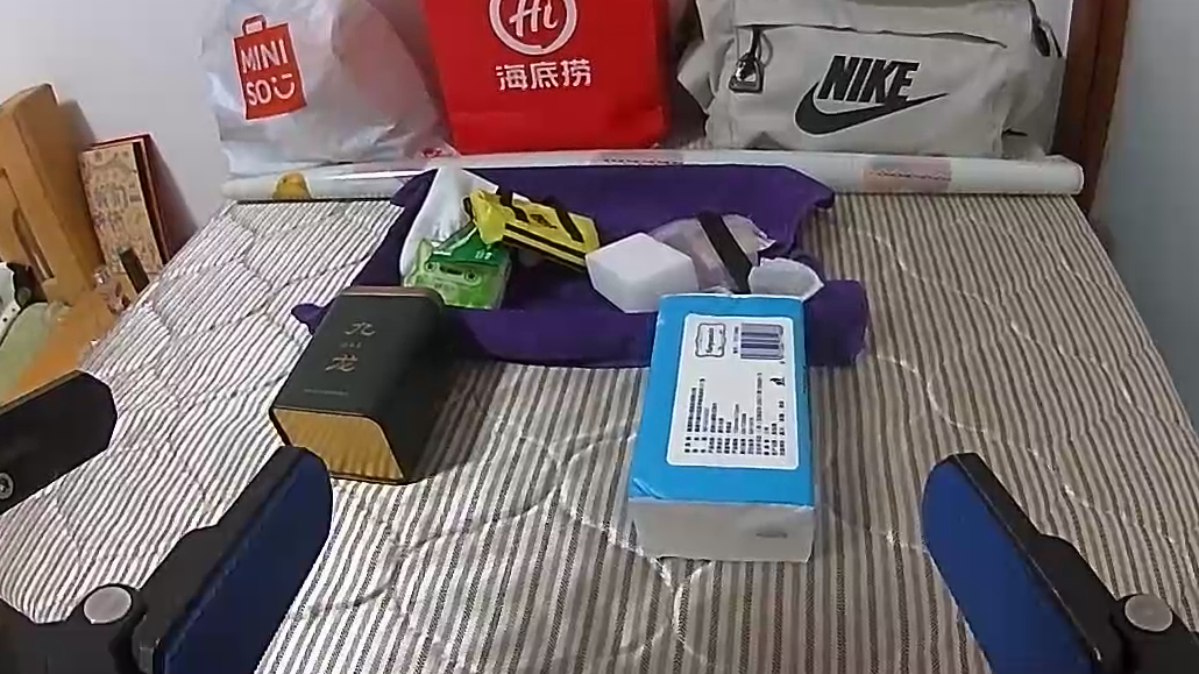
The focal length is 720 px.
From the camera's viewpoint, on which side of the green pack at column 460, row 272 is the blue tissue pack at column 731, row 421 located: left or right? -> Right
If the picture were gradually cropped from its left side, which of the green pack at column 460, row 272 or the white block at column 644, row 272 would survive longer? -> The white block
